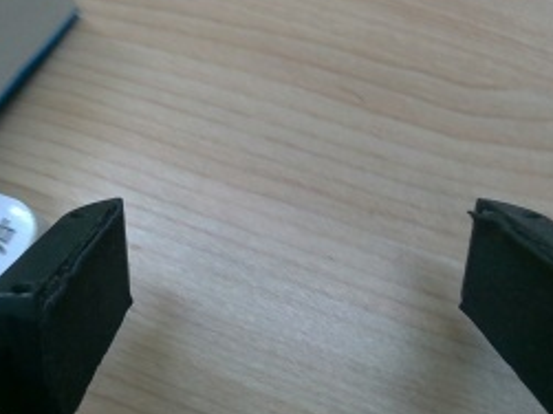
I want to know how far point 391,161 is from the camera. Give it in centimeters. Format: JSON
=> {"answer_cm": 12.8}
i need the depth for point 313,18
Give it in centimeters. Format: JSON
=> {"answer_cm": 14.9}
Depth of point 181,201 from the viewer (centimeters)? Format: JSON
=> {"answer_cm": 12.3}
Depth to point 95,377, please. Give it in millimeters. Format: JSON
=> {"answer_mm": 105}
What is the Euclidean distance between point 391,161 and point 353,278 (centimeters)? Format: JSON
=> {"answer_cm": 3.4}
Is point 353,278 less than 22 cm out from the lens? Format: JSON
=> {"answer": true}
